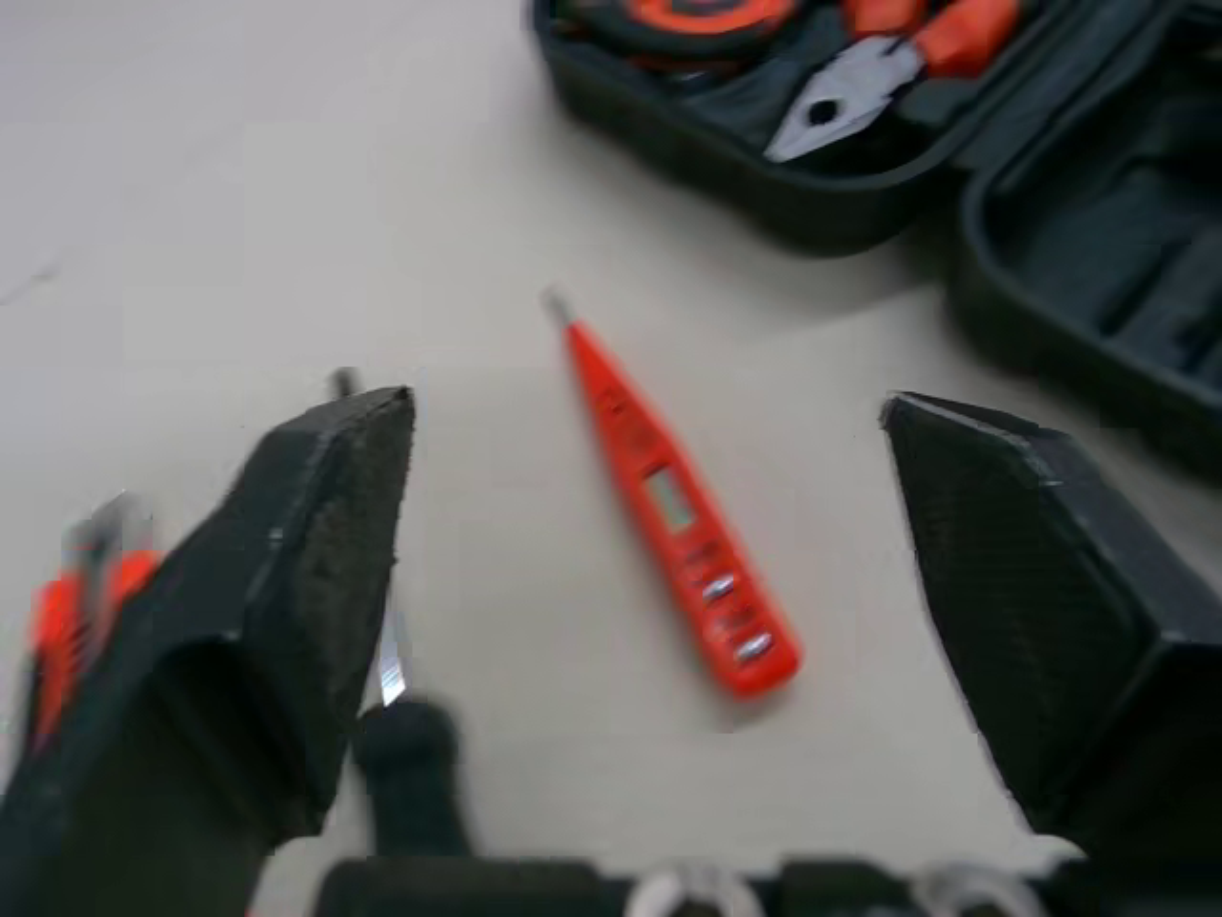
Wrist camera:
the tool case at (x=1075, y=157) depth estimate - 8.3 in.
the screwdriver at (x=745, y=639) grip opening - 0.7 in.
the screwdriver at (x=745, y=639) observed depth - 6.6 in.
